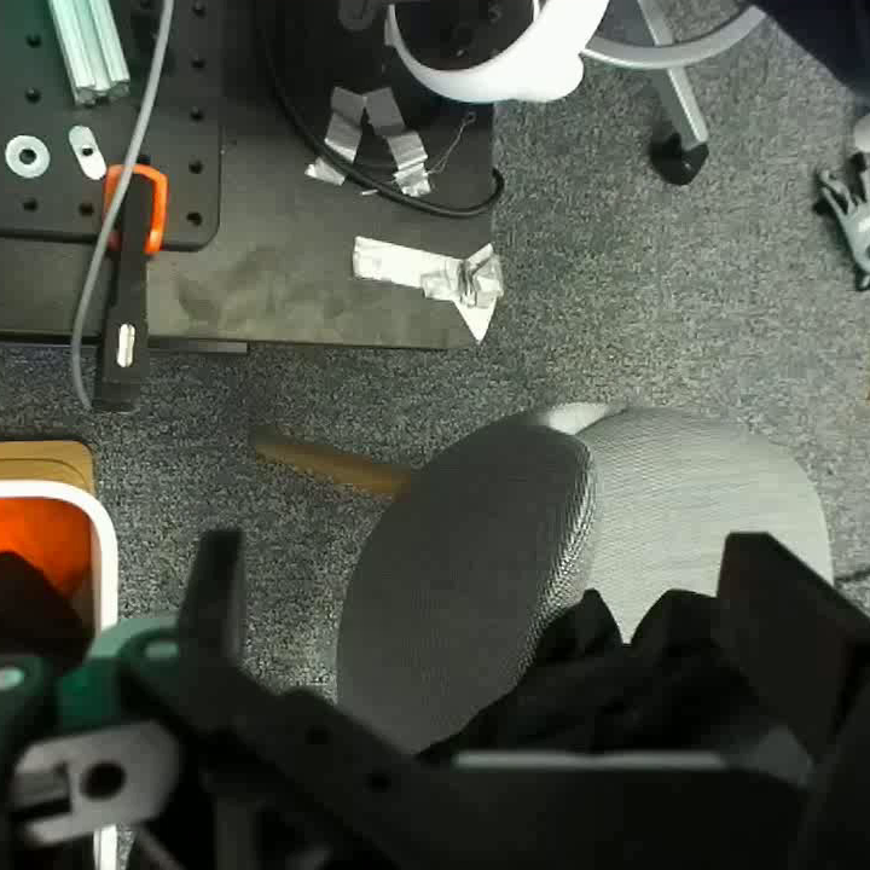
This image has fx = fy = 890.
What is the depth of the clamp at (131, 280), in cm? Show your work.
Physical size ≈ 11.5 cm
Edge pixels: (117, 410), (145, 165)
Size in the image = √((145 - 117)² + (410 - 165)²) = 247 px
Distance from the camera = focal length · physical size / size in the image = 890 · 11.5 / 247 = 41.4 cm
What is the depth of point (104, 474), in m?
1.181
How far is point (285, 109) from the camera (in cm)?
45.1
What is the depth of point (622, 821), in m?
0.087
